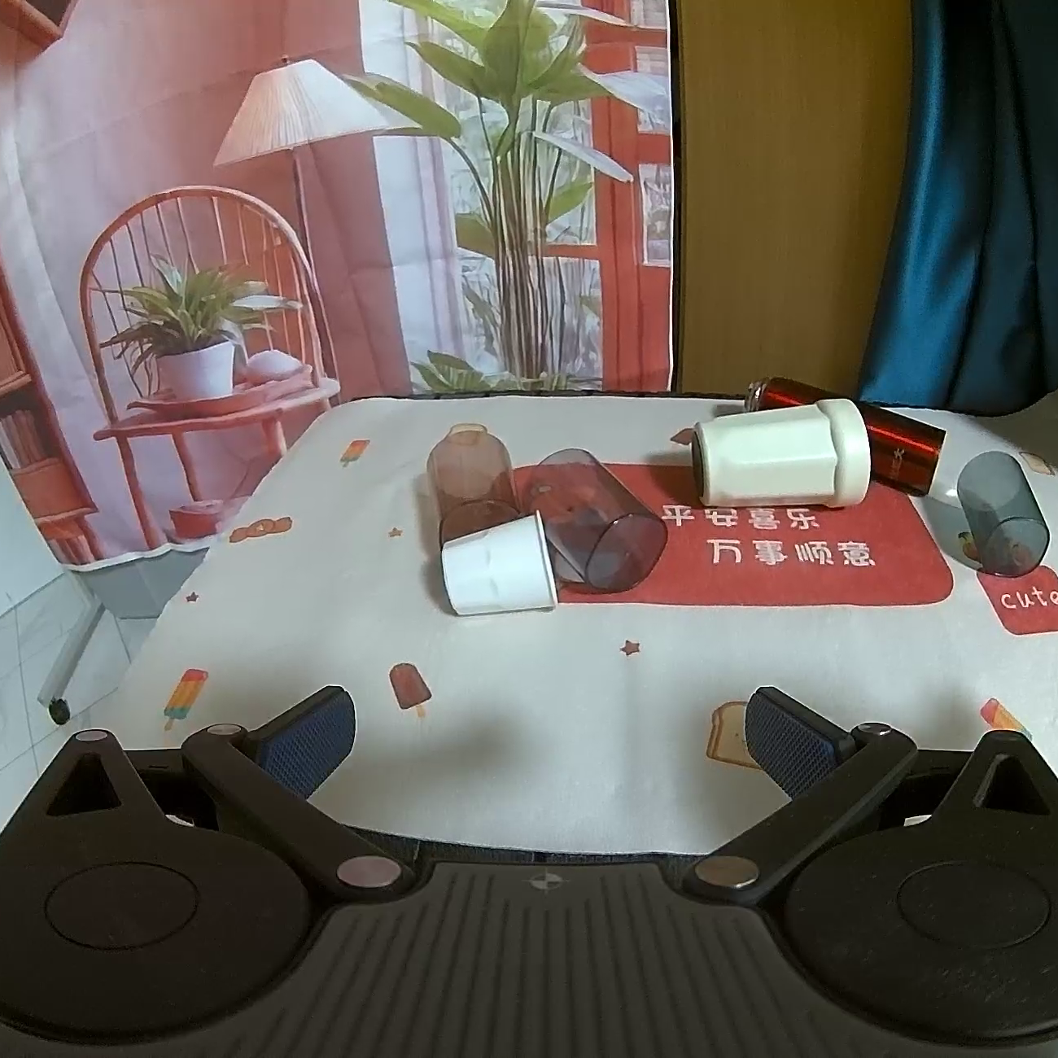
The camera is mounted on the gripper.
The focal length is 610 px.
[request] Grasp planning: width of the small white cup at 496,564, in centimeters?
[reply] Close to 7.0 cm.
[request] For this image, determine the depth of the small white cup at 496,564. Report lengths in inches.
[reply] 14.8 in or so.
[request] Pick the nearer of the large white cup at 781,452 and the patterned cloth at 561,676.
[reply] Should be the patterned cloth.
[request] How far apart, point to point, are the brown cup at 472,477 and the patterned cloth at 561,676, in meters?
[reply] Looks like 0.159 m.
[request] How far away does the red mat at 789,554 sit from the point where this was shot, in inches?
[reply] I'd estimate 17.4 in.
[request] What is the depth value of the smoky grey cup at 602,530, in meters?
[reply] Around 0.384 m.
